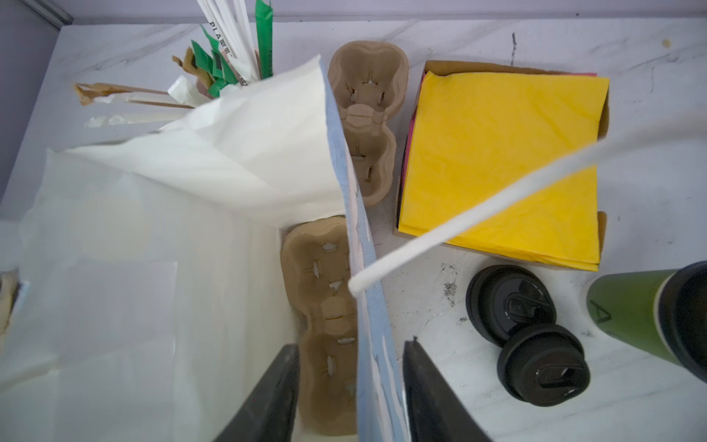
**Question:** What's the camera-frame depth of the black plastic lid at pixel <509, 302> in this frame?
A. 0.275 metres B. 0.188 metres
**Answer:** A

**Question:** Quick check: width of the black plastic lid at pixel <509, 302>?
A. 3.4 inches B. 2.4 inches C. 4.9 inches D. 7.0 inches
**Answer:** A

